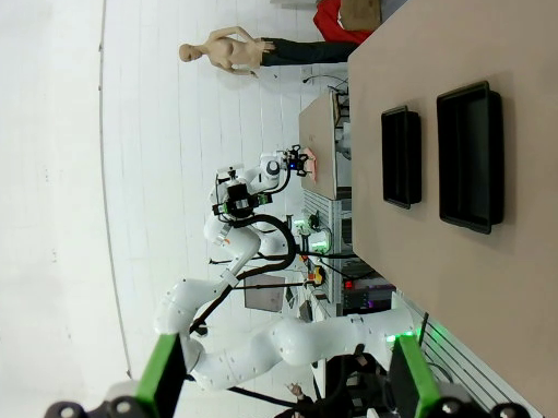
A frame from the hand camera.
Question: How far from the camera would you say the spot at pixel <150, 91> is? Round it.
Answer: It's roughly 333 centimeters from the lens.

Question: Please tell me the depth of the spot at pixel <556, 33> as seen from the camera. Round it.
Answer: Maybe 31 centimeters.

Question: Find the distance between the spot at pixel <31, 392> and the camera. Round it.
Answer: Roughly 325 centimeters.

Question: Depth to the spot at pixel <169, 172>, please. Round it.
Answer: The depth is 345 centimeters.

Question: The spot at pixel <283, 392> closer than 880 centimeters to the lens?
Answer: yes

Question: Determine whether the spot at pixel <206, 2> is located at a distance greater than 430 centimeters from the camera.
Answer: no

